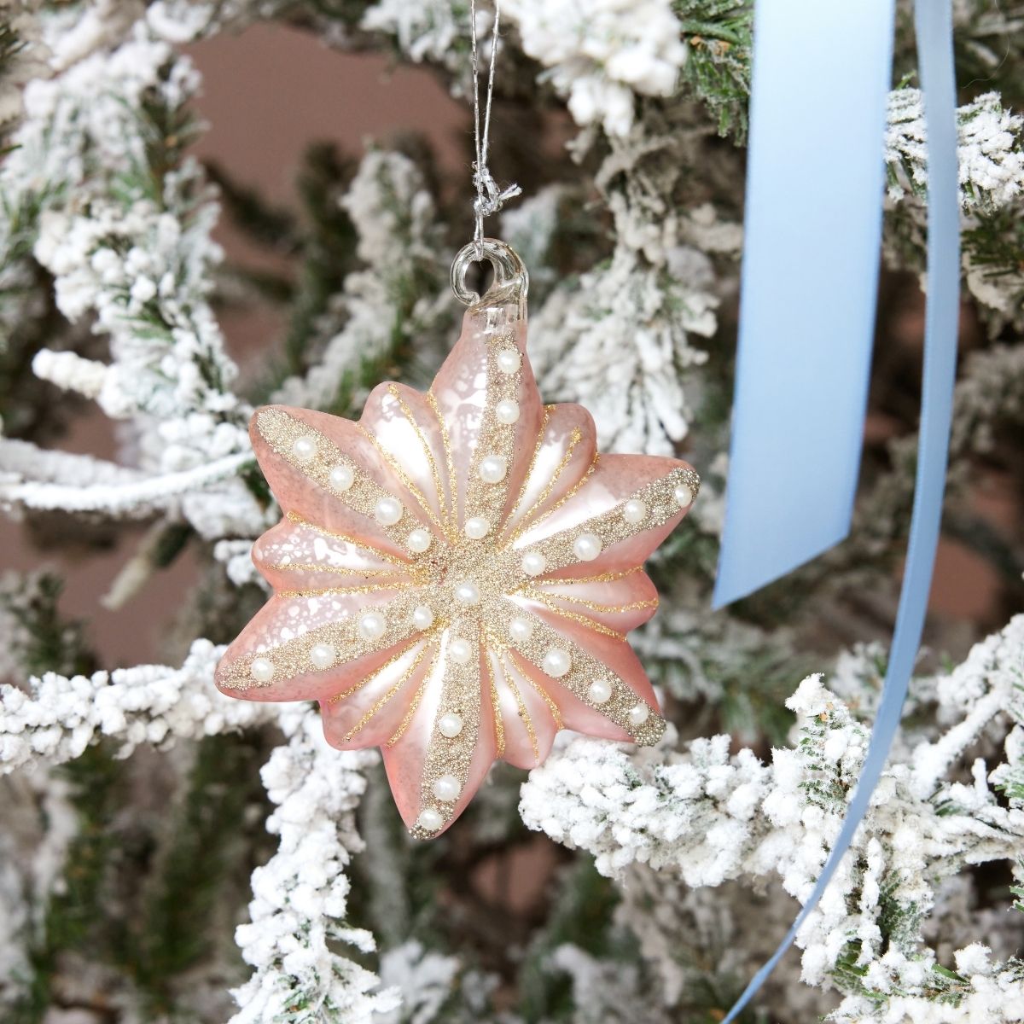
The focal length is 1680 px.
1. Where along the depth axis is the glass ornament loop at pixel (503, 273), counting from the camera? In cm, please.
approx. 30.0cm
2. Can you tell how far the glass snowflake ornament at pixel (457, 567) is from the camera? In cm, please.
approx. 29.3cm
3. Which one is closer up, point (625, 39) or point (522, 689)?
point (625, 39)
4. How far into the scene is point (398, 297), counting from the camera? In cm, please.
approx. 35.1cm
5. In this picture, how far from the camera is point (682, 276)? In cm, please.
approx. 32.4cm
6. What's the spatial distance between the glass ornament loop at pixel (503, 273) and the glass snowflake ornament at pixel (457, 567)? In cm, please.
approx. 5.3cm
